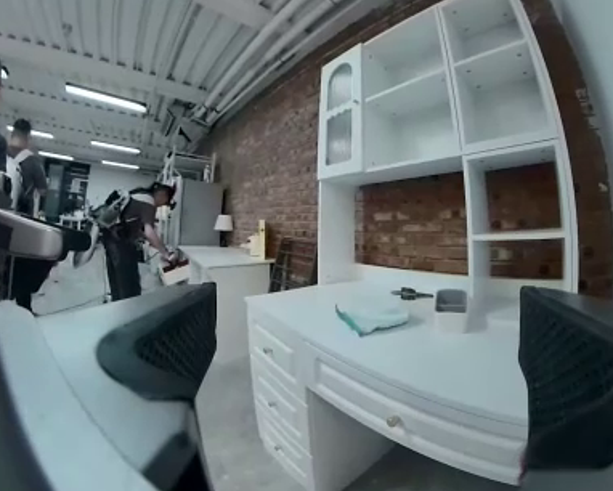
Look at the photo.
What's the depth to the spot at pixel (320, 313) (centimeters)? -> It's roughly 83.4 centimeters from the lens.
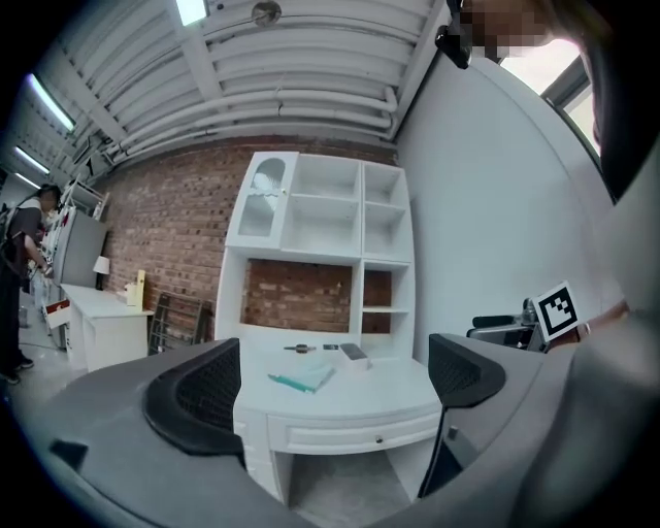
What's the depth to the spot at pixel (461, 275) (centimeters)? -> It's roughly 66.5 centimeters from the lens.
